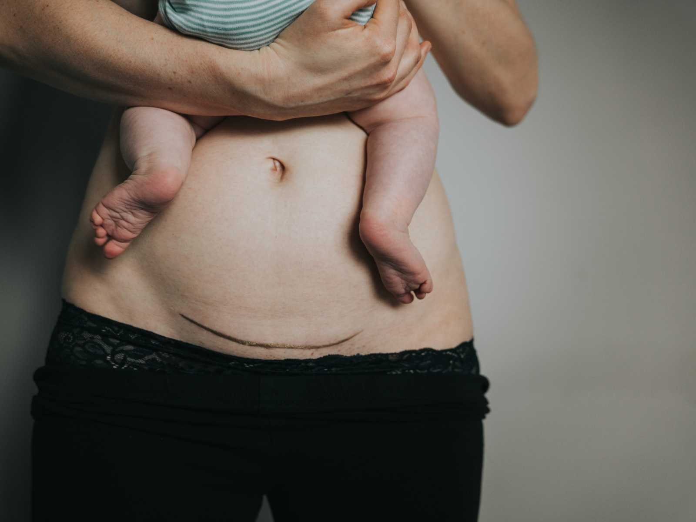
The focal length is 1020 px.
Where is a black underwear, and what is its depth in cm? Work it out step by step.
Pixel: (195, 359)
Endpoints: (48, 345), (476, 369)
Apparent span = sqrt((476 - 48)^2 + (369 - 345)^2) = 429 px
Physical span ≈ 34.0 cm
Distance = focal length * physical span / apparent span = 1020 * 34.0 / 429 = 80.8 cm
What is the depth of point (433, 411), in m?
0.829
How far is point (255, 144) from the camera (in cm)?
84.0
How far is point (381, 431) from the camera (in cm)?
81.4
